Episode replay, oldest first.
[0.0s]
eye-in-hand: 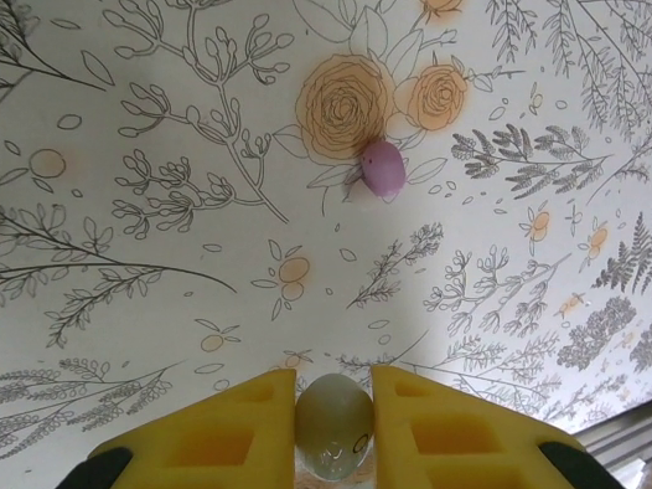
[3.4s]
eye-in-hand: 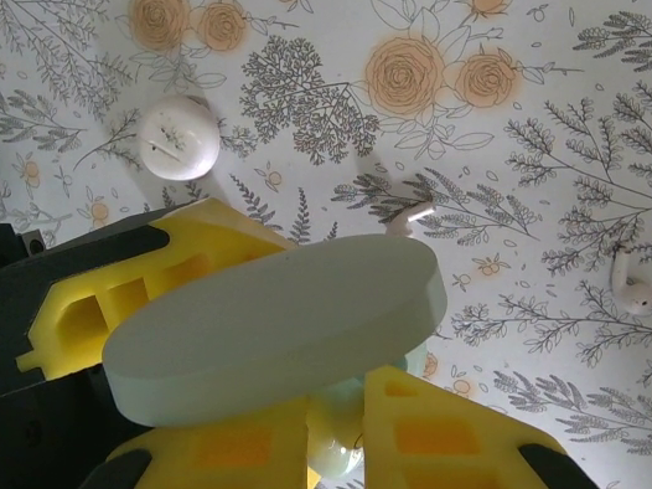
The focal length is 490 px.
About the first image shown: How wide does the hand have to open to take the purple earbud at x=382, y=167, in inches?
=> 0.6in.
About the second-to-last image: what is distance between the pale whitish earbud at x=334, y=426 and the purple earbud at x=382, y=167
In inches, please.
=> 4.2in.
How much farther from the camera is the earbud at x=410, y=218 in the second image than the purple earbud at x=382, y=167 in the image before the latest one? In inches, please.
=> 3.4in.
